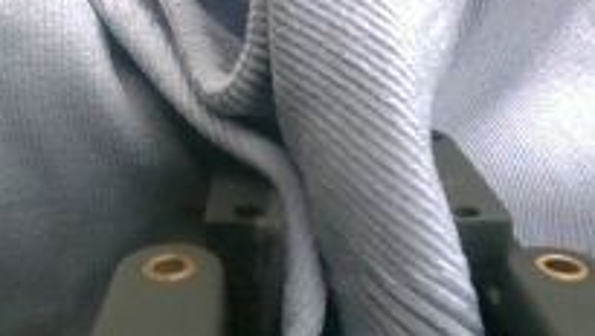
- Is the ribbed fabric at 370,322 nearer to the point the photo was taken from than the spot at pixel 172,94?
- Yes.
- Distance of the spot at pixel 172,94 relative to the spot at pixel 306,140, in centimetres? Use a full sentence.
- Taking depth into account, the spot at pixel 306,140 and the spot at pixel 172,94 are 3 cm apart.
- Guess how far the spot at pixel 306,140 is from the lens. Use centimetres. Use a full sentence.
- From the look of it, the spot at pixel 306,140 is 9 cm from the camera.
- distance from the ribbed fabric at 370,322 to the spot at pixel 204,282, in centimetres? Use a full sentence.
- The 3D distance between the ribbed fabric at 370,322 and the spot at pixel 204,282 comes to 2 cm.
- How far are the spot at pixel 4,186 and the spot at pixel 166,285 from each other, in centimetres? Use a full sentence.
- The spot at pixel 166,285 lies at a distance from the spot at pixel 4,186 of about 4 cm.
